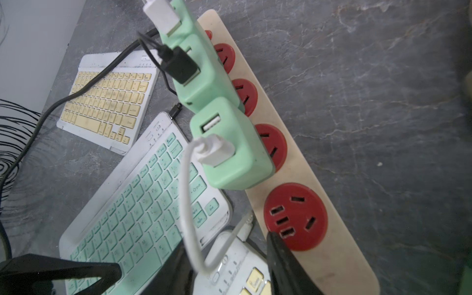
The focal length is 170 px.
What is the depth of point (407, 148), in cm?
10.8
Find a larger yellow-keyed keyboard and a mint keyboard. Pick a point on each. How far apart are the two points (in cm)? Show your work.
Larger yellow-keyed keyboard: at (102, 116), depth: about 26.6 cm
Mint keyboard: at (135, 237), depth: about 18.3 cm
Offset across the image: about 17.3 cm
Depth offset = 26.6 - 18.3 = 8.3 cm
Distance = sqrt(offset across the image^2 + depth offset^2) = sqrt(17.3^2 + 8.3^2) = 19.2 cm
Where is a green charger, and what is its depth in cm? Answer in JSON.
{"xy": [249, 167], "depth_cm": 7.1}
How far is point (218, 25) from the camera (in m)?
0.16
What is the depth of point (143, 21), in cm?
28.4
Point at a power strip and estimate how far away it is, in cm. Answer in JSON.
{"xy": [333, 261], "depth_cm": 8.9}
